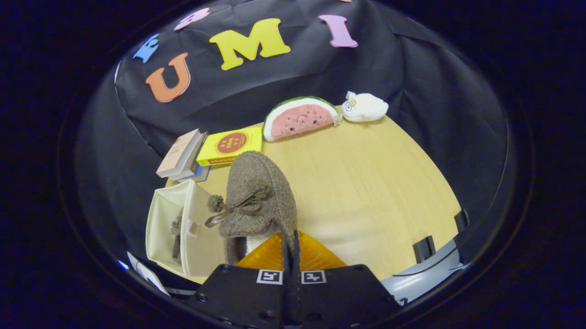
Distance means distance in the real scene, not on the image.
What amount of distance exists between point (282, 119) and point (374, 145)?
1.160 feet

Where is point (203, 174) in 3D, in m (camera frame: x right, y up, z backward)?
(-0.380, -0.035, -0.511)

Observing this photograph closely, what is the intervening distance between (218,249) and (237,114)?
0.762 meters

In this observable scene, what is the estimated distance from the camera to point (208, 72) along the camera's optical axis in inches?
19.61

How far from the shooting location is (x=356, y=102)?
1.691ft

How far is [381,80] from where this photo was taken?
0.666 m

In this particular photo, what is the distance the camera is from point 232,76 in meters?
0.565

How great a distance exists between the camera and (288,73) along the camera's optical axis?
614mm

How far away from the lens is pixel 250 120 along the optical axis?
79.6 cm

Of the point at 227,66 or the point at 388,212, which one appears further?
the point at 227,66

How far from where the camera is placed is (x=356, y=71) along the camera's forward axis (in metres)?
0.622

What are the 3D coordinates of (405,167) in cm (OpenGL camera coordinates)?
(35.0, -0.3, -38.2)

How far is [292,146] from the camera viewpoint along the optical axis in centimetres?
55.3

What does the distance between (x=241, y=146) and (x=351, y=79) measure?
0.743 meters

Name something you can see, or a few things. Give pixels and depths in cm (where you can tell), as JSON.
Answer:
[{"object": "storage box", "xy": [167, 229]}, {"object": "bench", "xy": [366, 183], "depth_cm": 38.4}]

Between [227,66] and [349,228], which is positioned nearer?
[349,228]

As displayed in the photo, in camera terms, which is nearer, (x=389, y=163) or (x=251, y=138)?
(x=389, y=163)

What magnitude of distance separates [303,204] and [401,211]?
0.267 meters
